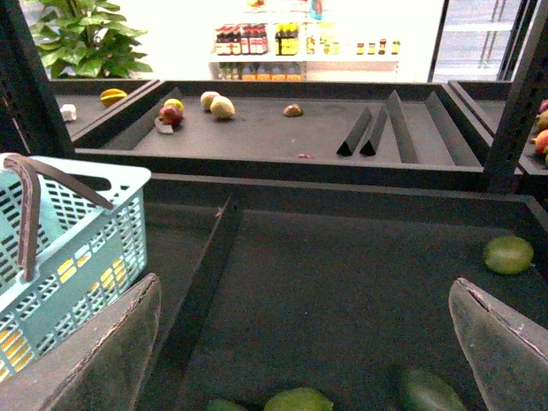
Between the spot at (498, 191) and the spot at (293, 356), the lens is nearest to the spot at (293, 356).
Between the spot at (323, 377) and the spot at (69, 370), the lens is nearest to the spot at (69, 370).
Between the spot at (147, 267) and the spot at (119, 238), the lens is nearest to the spot at (119, 238).
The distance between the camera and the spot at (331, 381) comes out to 477 mm.
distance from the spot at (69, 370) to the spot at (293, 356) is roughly 495 mm
